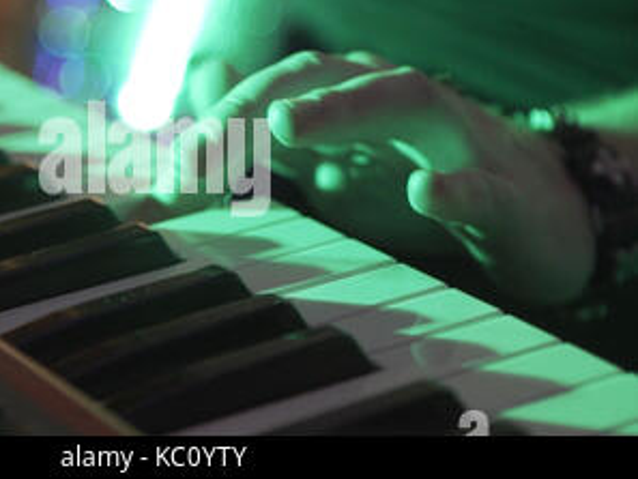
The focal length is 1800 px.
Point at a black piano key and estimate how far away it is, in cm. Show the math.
Pixel: (243, 381)
Edge pixels: (117, 411), (357, 349)
Span in the image = √((357 - 117)² + (411 - 349)²) = 248 px
True span ≈ 8.1 cm
Depth = focal length · true span / span in the image = 1800 · 8.1 / 248 = 58.8 cm
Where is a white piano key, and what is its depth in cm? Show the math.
Pixel: (394, 372)
Edge pixels: (179, 432), (553, 338)
Span in the image = √((553 - 179)² + (432 - 338)²) = 386 px
True span ≈ 13.0 cm
Depth = focal length · true span / span in the image = 1800 · 13.0 / 386 = 60.6 cm
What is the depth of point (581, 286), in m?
0.805
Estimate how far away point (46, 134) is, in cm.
78.8
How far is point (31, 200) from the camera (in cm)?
72.5
